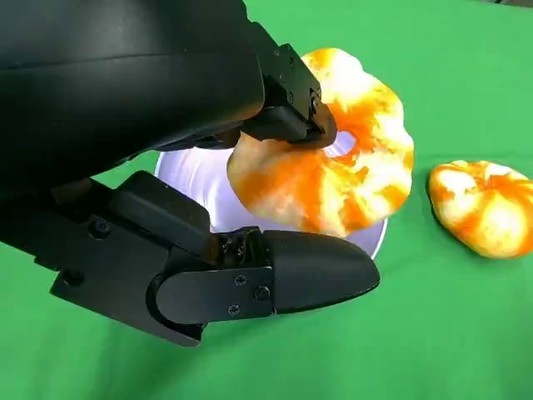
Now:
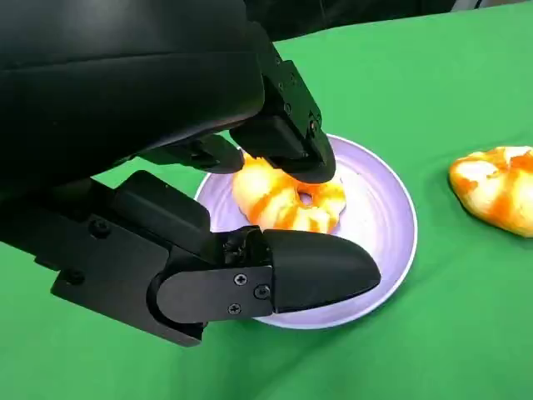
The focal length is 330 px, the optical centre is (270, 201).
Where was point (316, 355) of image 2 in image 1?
[261, 331]
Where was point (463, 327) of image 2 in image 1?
[404, 327]
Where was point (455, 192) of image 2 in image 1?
[430, 197]
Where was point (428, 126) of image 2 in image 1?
[422, 122]
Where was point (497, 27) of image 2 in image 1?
[516, 32]
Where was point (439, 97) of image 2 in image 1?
[440, 95]
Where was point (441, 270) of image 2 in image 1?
[398, 271]
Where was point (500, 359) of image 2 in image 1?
[428, 362]
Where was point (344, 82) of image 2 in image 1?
[350, 53]
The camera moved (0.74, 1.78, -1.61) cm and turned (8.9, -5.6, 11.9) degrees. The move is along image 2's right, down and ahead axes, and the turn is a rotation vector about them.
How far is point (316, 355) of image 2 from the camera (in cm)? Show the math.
In image 1: (261, 331)
Lens distortion: small
Without the rotation = (261, 331) rotated by (-8.9, 5.6, -11.9) degrees = (329, 391)
Shift in y = 391 - 355 = 36 px
Pixels from centre = 391 - 201 = 190 px
Depth = (focal length * move down - pixels from centre * move ahead) / shift = (330 * 1.78 - 190 * (-1.61)) / 36 = (587.4 - (-305.9)) / 36 = 893.3 / 36 = 24.8 cm
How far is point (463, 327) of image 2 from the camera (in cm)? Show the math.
In image 1: (404, 327)
Lens distortion: small
Without the rotation = (404, 327) rotated by (-8.9, 5.6, -11.9) degrees = (487, 359)
Shift in y = 359 - 327 = 32 px
Pixels from centre = 359 - 201 = 158 px
Depth = (focal length * move down - pixels from centre * move ahead) / shift = (330 * 1.78 - 158 * (-1.61)) / 32 = (587.4 - (-254.38)) / 32 = 841.78 / 32 = 26.3 cm
